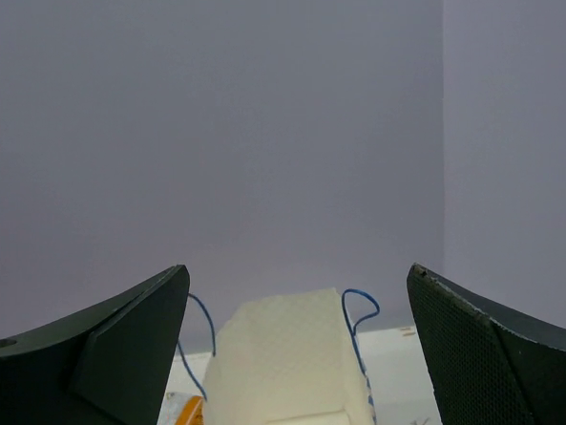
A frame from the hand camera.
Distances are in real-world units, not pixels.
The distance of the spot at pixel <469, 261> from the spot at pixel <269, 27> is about 58cm.
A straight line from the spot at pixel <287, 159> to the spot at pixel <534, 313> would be 50cm long.
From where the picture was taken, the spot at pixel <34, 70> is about 71cm away.
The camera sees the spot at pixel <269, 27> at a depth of 68cm.
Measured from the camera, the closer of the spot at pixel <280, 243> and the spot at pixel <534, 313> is the spot at pixel <534, 313>.
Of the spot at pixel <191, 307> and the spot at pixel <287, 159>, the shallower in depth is the spot at pixel <287, 159>.
